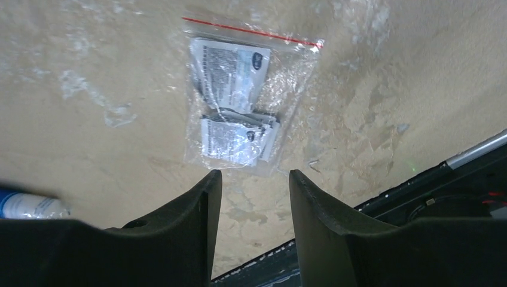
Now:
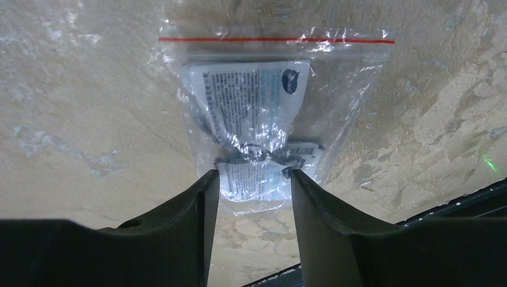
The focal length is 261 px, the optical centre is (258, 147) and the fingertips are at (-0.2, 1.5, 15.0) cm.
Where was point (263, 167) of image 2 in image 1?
[234, 128]
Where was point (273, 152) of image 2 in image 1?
[243, 116]
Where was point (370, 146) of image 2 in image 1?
[314, 127]
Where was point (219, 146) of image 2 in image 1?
[206, 105]
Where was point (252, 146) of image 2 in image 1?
[229, 111]
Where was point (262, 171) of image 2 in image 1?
[233, 132]
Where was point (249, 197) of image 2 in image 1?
[221, 155]
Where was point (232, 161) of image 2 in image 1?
[213, 119]
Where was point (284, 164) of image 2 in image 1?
[249, 127]
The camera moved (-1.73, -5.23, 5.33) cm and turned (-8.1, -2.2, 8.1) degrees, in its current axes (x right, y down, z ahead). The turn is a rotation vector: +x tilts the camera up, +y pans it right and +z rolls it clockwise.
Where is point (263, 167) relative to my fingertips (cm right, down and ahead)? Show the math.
Same point in image 1: (234, 128)
Lens distortion: small
Corrected for the turn = (234, 128) rotated by (8.1, 2.2, -8.1) degrees = (239, 93)
Disparity in y = 93 − 167 = -74 px
Pixels from centre = 93 − 147 = -54 px
Depth = (focal length × move down − pixels from centre × move ahead) / disparity = (261 × (-5.23) − (-54) × 5.33) / (-74) = (-1365.03 − (-287.82)) / (-74) = -1077.21 / (-74) = 14.6 cm
Right of the camera = (x − centre x) × depth / focal length = (263 − 258) × 14.6 / 261 = 0.3 cm
Down from the camera = (y − centre y) × depth / focal length = (167 − 147) × 14.6 / 261 = 1.1 cm
Offset = (right, down, depth) − fingertips = (0.3, 1.1, 14.6) − (-0.2, 1.5, 15.0) = (0.5, -0.4, -0.4) cm
Would the fingertips close on that exact spot? yes
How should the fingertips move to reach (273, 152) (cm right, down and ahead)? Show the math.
Same point in image 1: (243, 116)
Lens distortion: small
Corrected for the turn = (243, 116) rotated by (8.1, 2.2, -8.1) degrees = (246, 80)
Disparity in y = 80 − 152 = -72 px
Pixels from centre = 80 − 147 = -67 px
Depth = (focal length × move down − pixels from centre × move ahead) / disparity = (261 × (-5.23) − (-67) × 5.33) / (-72) = (-1365.03 − (-357.11)) / (-72) = -1007.92 / (-72) = 14.0 cm
Right of the camera = (x − centre x) × depth / focal length = (273 − 258) × 14.0 / 261 = 0.8 cm
Down from the camera = (y − centre y) × depth / focal length = (152 − 147) × 14.0 / 261 = 0.3 cm
Offset = (right, down, depth) − fingertips = (0.8, 0.3, 14.0) − (-0.2, 1.5, 15.0) = (1.0, -1.2, -1.0) cm
Would the fingertips close on that exact spot? maybe
